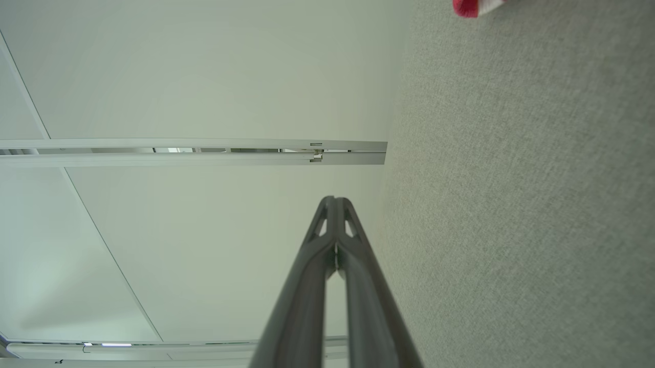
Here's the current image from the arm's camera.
1. Work out how far the point at (341,84) is from the camera's viewpoint.
49.8 cm
2. camera-to-point at (321,100) minus camera-to-point at (590,306)?
37.6 cm
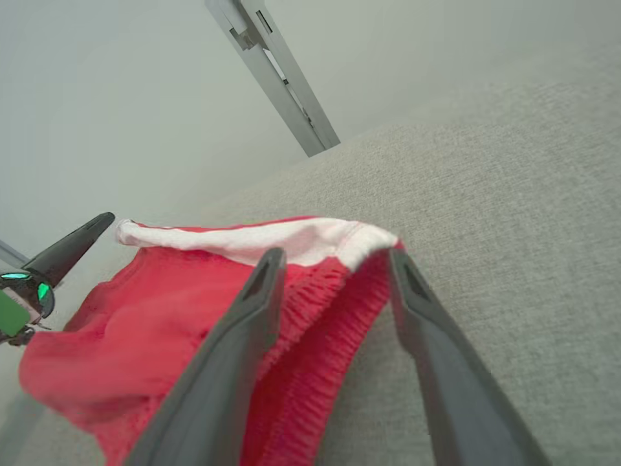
3. Work out how far the point at (237,329) is from the camera's viewpoint.
7.9 cm
4. camera-to-point at (147,211) minus camera-to-point at (416,416)?
69.6 cm
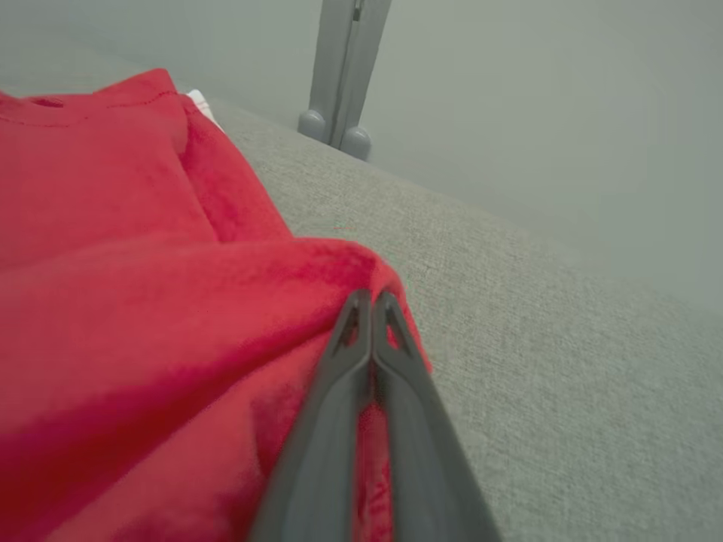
5. Work out how far the pale wall seen at (629,113) is from the camera's viewpoint.
40.8 cm
6. camera-to-point at (569,63) minus camera-to-point at (568,302)?
17.4 cm
